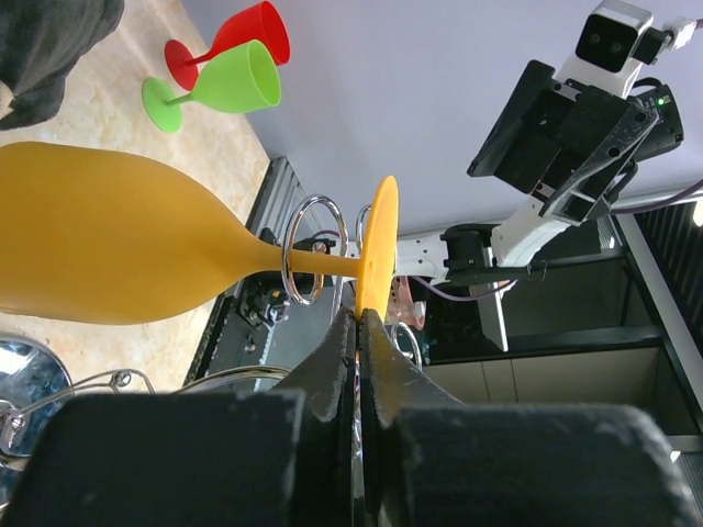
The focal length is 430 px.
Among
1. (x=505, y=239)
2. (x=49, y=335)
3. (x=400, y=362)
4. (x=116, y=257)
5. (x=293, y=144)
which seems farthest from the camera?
(x=293, y=144)

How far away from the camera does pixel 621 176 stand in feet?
1.503

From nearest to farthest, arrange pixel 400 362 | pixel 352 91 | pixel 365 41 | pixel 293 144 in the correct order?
pixel 400 362 → pixel 365 41 → pixel 352 91 → pixel 293 144

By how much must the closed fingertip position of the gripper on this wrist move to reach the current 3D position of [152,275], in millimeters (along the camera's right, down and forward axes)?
(-80, -15, 15)

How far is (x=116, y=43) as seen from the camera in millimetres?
536

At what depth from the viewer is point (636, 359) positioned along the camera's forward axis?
3826 millimetres

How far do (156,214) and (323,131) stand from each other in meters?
0.774

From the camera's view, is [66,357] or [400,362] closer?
[400,362]

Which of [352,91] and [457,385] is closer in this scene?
[352,91]

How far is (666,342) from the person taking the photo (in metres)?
3.706

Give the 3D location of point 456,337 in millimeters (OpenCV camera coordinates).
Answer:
(968, 716, 4185)

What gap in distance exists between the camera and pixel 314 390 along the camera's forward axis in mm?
80

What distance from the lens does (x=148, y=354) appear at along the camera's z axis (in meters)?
0.516

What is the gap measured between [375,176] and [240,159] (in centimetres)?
31.4

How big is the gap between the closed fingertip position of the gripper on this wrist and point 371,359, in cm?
5.2

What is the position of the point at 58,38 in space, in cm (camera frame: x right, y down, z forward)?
(-20.7, -15.6, 29.5)

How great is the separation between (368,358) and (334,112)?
0.829 meters

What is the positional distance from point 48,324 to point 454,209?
82.6 cm

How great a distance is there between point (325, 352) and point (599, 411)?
0.074 metres

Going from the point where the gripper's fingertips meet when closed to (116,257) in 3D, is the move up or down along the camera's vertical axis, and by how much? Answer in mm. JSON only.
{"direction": "up", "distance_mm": 22}

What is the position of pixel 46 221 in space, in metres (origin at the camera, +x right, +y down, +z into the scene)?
(-0.118, -0.016, 0.161)

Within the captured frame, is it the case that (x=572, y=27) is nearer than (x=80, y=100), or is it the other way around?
(x=80, y=100)

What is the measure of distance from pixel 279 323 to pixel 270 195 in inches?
10.04

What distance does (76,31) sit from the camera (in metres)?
0.318

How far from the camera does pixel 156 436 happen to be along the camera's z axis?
32 millimetres

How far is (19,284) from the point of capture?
0.551 feet

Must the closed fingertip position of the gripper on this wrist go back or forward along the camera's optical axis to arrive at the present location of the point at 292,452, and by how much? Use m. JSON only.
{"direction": "back", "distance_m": 0.116}
